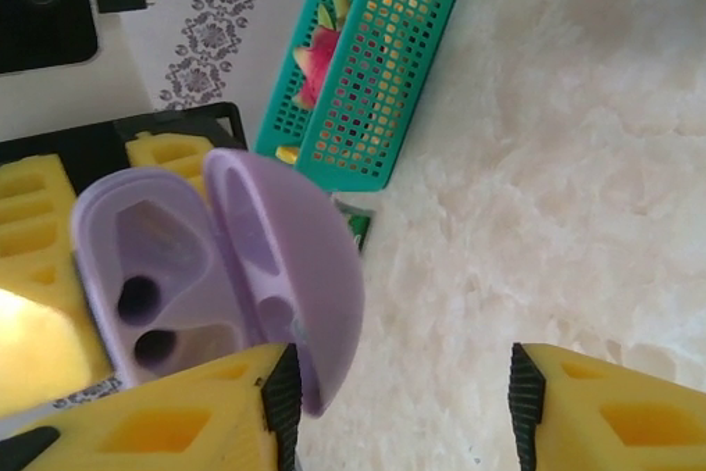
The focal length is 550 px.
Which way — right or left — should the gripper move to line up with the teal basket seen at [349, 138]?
left
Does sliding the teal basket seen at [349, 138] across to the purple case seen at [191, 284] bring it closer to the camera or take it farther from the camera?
closer
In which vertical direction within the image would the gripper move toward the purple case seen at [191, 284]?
up
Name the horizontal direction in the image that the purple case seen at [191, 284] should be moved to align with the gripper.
right
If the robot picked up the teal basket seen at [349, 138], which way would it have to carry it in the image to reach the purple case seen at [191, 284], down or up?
down
